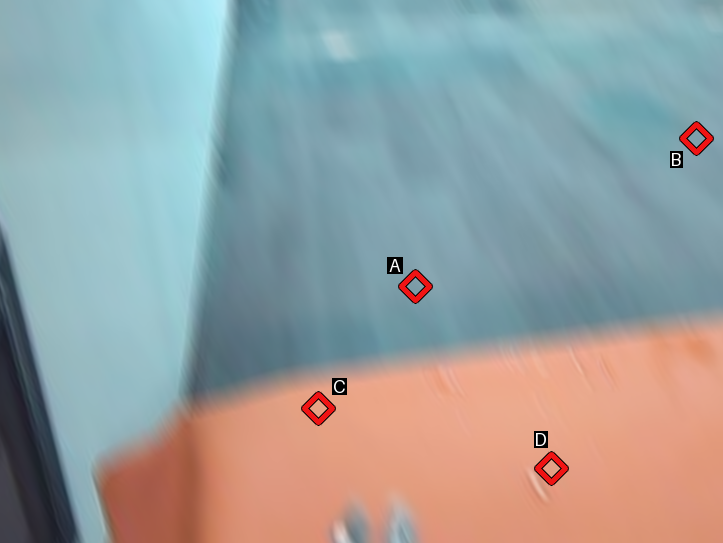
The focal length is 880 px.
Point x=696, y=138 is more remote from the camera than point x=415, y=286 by fifty-eight centimetres.
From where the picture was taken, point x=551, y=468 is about forty-two centimetres away.
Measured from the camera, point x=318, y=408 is forty-eight centimetres away.
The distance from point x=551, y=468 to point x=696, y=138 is two hundred sixteen centimetres.
